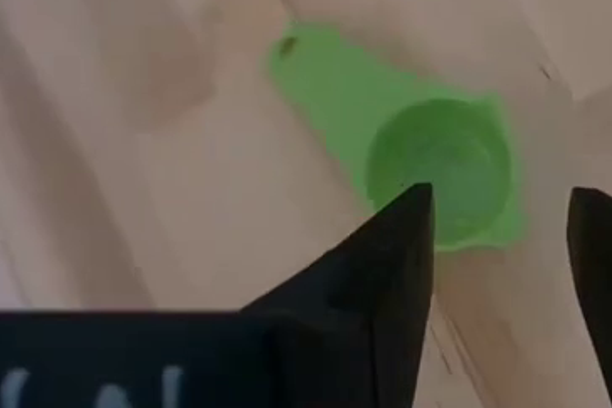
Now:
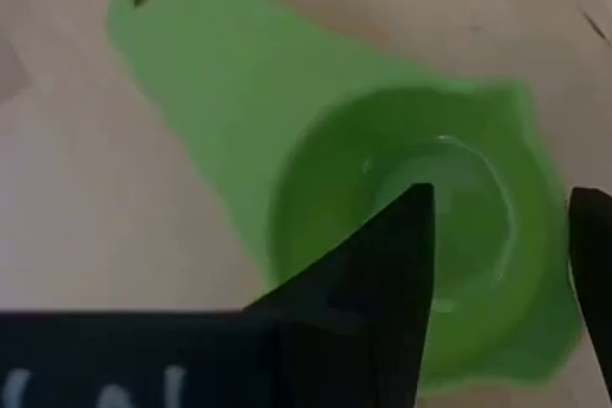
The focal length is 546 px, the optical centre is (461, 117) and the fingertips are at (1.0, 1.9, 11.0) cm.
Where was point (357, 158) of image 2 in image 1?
[417, 144]
